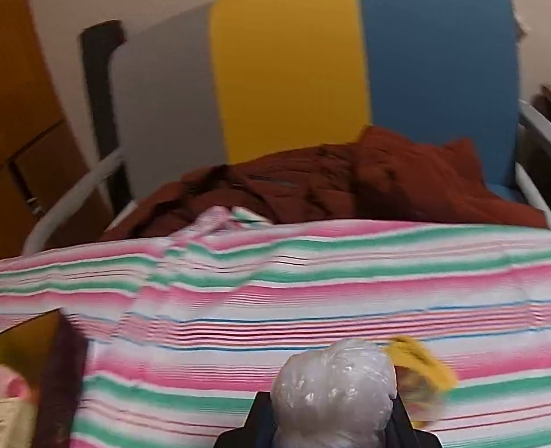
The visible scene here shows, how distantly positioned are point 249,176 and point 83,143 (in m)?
1.094

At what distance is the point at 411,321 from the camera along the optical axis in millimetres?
272

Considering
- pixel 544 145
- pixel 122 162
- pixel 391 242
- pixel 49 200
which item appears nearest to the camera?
pixel 391 242

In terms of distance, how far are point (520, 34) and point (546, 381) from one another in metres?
1.042

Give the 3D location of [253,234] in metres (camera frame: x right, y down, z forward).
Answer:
(-0.025, 0.012, 0.421)

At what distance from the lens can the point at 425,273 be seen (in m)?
0.312

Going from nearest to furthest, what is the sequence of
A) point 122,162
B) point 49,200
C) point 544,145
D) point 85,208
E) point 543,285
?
1. point 543,285
2. point 544,145
3. point 122,162
4. point 49,200
5. point 85,208

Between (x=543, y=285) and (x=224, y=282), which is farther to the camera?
(x=224, y=282)

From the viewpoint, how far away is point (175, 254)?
0.417 meters

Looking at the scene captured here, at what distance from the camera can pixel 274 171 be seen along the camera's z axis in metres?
0.786

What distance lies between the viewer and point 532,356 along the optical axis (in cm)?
21.1

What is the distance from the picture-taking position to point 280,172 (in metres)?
0.784

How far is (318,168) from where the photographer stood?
2.383 feet

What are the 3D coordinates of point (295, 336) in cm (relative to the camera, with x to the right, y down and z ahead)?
(1.6, 9.5, 28.9)

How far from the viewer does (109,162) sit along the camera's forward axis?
3.373ft

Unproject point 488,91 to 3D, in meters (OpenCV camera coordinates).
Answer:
(0.478, -0.350, 0.693)

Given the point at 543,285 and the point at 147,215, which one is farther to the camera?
the point at 147,215

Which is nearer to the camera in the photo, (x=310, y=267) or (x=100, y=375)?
(x=100, y=375)

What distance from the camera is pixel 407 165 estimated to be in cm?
41.1

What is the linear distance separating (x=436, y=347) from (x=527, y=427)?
0.324 feet

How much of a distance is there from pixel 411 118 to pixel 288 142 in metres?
0.308

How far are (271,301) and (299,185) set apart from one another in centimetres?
45.1

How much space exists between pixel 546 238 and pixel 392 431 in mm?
340
